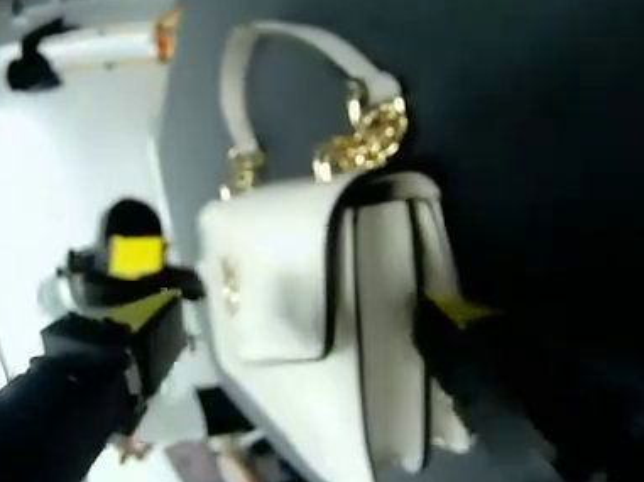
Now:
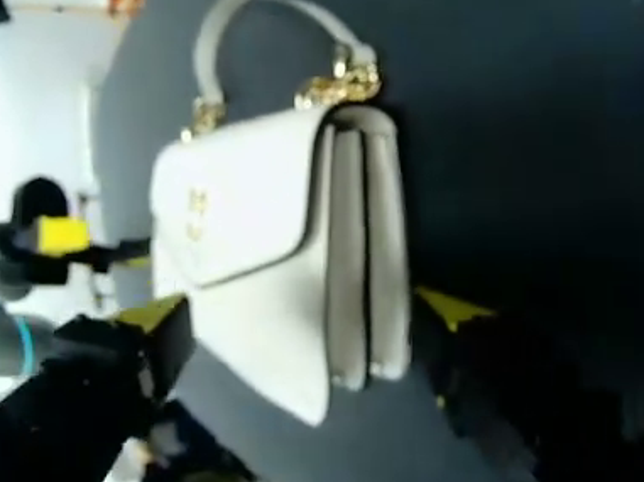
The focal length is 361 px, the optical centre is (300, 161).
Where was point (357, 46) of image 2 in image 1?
[374, 77]
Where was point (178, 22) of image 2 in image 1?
[208, 68]
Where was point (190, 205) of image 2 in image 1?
[224, 277]
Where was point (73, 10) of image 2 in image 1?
[123, 64]
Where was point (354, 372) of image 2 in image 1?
[411, 453]
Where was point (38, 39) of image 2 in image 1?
[93, 97]
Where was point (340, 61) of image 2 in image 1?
[354, 100]
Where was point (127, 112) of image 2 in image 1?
[183, 162]
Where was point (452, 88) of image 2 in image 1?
[498, 108]
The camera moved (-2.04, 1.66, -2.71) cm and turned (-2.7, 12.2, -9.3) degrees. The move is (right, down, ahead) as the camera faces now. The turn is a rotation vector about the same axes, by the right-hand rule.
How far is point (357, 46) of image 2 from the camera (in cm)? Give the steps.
Match in image 1: (374, 77)
Lens distortion: small
Without the rotation = (374, 77) rotated by (2.7, -12.2, 9.3) degrees = (311, 68)
Parallax in x = 311 - 357 = -46 px
Pixels from centre = 311 - 300 = 11 px
Depth = (focal length * move right - pixels from centre * move ahead) / parallax = (361 * (-2.04) - 11 * (-2.71)) / (-46) = (-736.44 - (-29.81)) / (-46) = -706.63 / (-46) = 15.4 cm
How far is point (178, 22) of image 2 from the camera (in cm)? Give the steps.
Match in image 1: (208, 68)
Lens distortion: too large to triangulate
Depth by eye: about 37.0 cm
